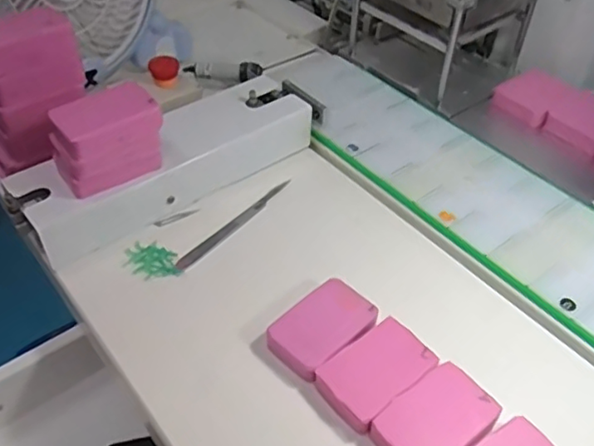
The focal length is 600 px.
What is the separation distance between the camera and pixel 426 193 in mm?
514

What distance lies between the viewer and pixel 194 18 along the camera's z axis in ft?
2.44

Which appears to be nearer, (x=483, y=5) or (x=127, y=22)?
(x=483, y=5)

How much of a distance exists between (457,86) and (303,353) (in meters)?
0.38

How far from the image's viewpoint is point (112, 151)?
434 millimetres

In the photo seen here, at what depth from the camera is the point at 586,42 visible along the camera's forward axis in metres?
0.63

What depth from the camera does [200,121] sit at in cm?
51.7

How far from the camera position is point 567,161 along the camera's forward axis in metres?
0.58

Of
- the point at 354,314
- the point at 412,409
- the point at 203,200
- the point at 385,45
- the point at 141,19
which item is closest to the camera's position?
the point at 412,409

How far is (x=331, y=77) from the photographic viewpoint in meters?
0.64

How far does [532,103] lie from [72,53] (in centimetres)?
43.7

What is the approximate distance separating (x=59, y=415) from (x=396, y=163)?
1.169ft

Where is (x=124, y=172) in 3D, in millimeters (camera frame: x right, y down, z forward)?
(-131, -38, 451)

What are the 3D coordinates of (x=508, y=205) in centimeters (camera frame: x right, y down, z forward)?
(17.8, -1.4, 50.3)

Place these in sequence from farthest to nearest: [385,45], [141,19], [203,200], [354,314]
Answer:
[385,45], [141,19], [203,200], [354,314]

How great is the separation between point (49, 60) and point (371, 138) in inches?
11.36

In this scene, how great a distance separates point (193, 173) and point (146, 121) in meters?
0.07

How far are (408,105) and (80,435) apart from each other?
16.81 inches

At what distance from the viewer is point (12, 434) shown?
47.0cm

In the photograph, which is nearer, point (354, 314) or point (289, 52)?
point (354, 314)

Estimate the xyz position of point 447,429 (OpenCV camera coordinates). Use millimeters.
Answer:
(88, 121, 351)

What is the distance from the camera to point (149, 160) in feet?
1.50

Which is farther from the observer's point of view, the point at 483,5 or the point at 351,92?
the point at 351,92
